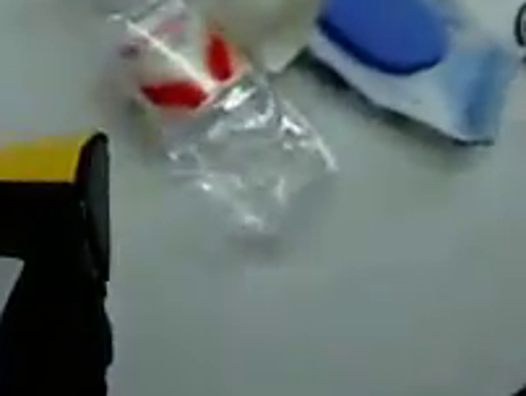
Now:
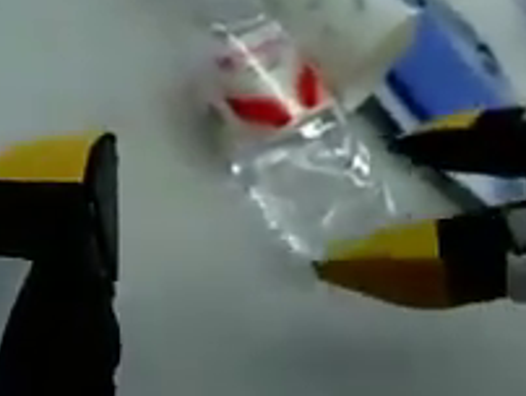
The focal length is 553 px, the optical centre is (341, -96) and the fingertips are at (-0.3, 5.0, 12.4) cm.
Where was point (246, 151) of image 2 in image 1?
[175, 136]
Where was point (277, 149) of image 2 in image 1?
[208, 126]
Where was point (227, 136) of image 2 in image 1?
[153, 124]
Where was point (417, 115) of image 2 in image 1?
[358, 58]
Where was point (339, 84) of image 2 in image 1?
[254, 47]
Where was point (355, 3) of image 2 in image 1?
out of view
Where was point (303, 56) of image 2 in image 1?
[210, 26]
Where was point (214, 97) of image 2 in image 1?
[130, 88]
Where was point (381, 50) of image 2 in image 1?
[291, 2]
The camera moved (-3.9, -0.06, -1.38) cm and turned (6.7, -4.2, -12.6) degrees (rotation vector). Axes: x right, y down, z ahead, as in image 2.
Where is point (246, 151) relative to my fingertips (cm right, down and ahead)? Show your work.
In image 1: (175, 136)
Lens distortion: too large to triangulate
Depth by eye: about 23.0 cm
Right of the camera: about -4.3 cm
Down from the camera: about 11.2 cm
Offset = (right, down, depth) - fingertips = (-4.3, 11.2, 23.0) - (-0.3, 5.0, 12.4) = (-4.0, 6.2, 10.6) cm
If I closed now, would that point be between the fingertips? no
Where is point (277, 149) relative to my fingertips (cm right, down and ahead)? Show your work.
In image 1: (208, 126)
Lens distortion: too large to triangulate
Depth by eye: about 22.5 cm
Right of the camera: about -2.8 cm
Down from the camera: about 10.8 cm
Offset = (right, down, depth) - fingertips = (-2.8, 10.8, 22.5) - (-0.3, 5.0, 12.4) = (-2.5, 5.8, 10.1) cm
If I closed now, would that point be between the fingertips? no
